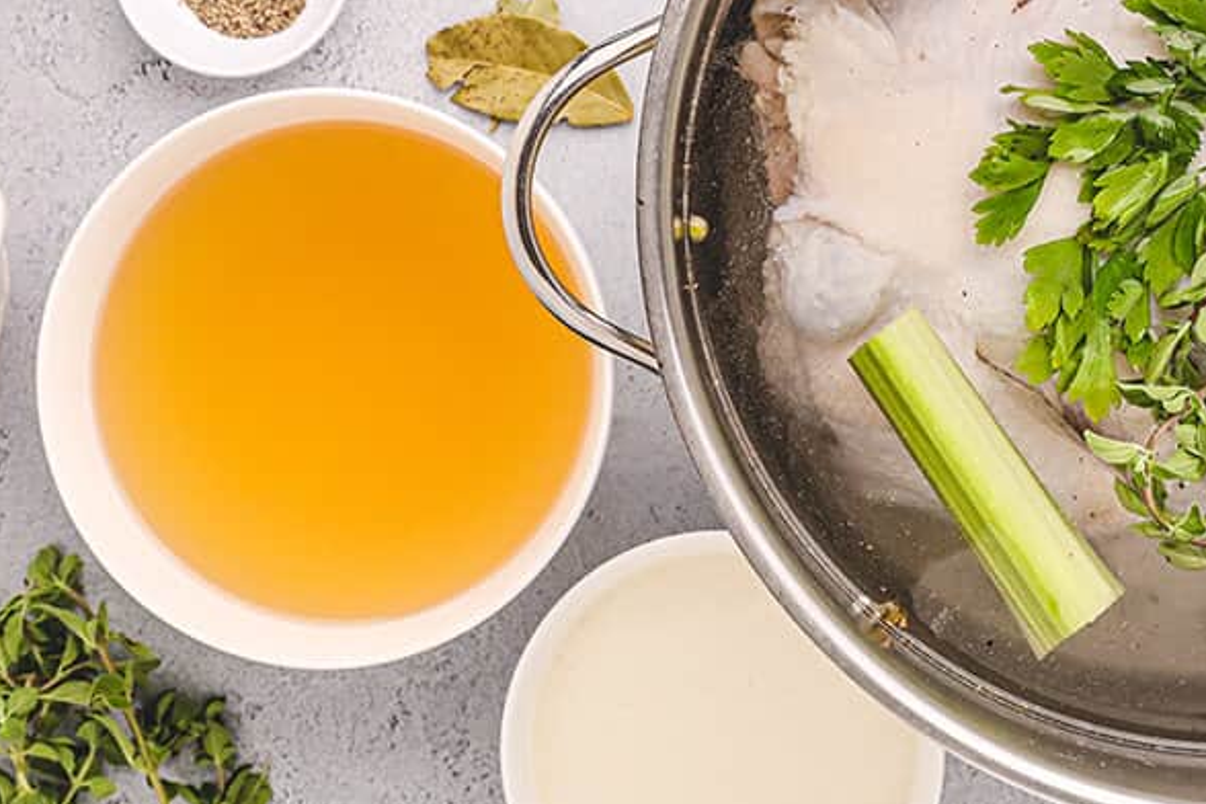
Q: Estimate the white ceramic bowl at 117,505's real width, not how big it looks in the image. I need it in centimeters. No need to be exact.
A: 16 cm
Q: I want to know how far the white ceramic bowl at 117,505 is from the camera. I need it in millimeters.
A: 828 mm
